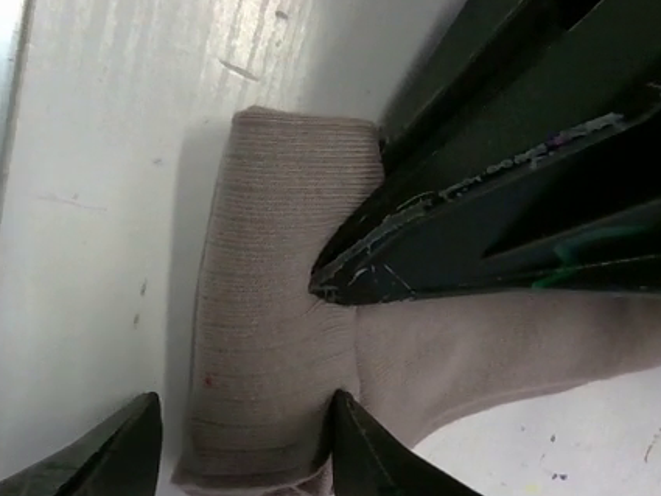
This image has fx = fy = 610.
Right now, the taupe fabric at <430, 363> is 2.0in from the gripper tips.
